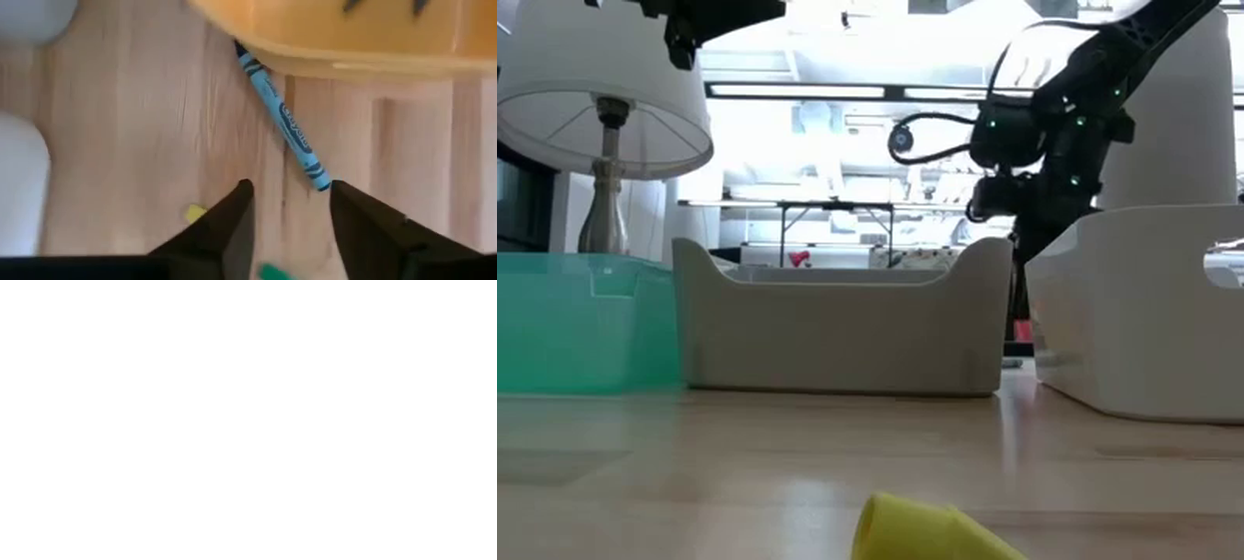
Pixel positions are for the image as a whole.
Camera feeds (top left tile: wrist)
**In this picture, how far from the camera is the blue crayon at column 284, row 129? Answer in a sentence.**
The photo places the blue crayon at column 284, row 129 at a depth of 14.9 cm.

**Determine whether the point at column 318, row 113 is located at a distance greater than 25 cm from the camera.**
No.

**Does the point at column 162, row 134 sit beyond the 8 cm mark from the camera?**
Yes.

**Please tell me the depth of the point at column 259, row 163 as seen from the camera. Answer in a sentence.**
The point at column 259, row 163 sits 15.6 cm from the camera.

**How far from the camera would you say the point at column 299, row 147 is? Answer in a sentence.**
Relative to the camera, the point at column 299, row 147 sits at a depth of 14.8 cm.

